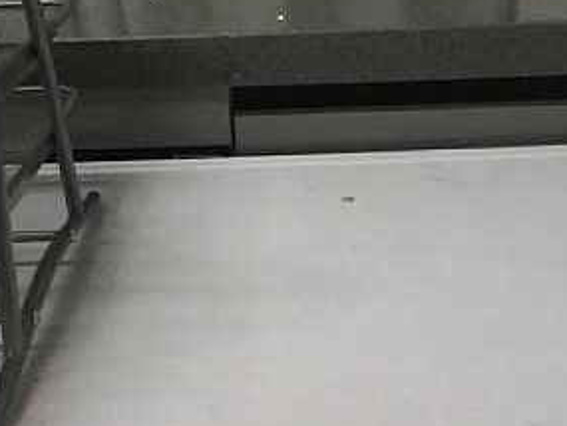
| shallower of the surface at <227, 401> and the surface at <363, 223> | surface at <227, 401> |
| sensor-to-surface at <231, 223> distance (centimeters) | 63 |
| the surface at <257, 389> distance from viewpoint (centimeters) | 46 |
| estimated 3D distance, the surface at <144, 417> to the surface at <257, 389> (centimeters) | 6 |
